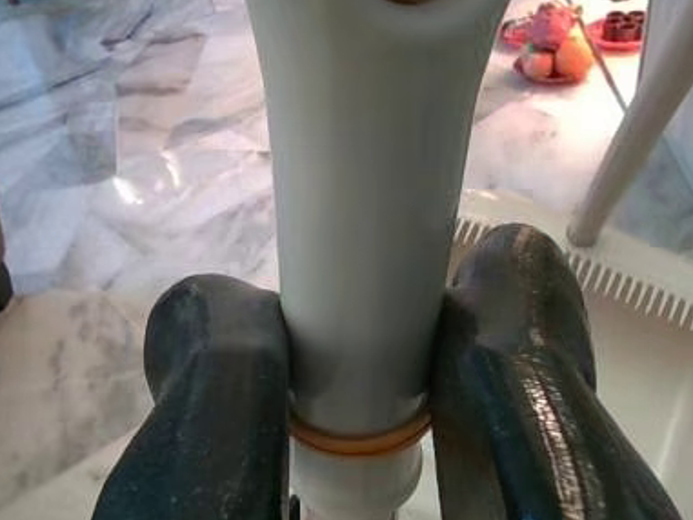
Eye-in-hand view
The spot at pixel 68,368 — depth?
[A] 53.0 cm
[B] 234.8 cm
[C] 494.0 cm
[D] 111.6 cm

D

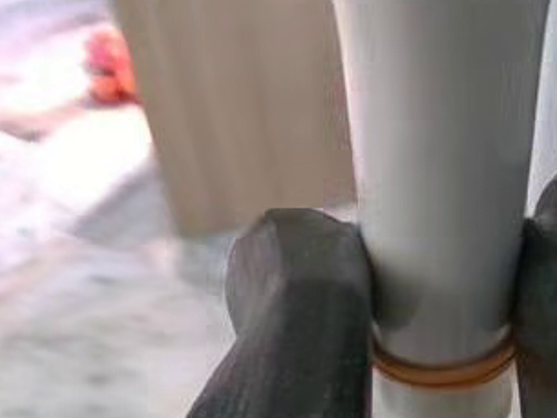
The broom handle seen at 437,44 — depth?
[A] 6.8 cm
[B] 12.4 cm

A

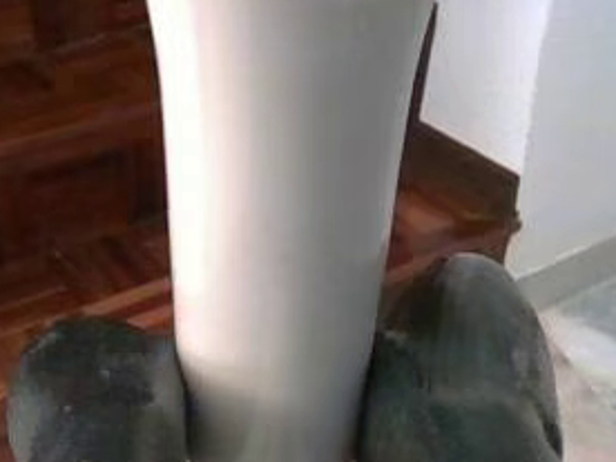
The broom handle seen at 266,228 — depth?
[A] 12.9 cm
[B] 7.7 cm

B

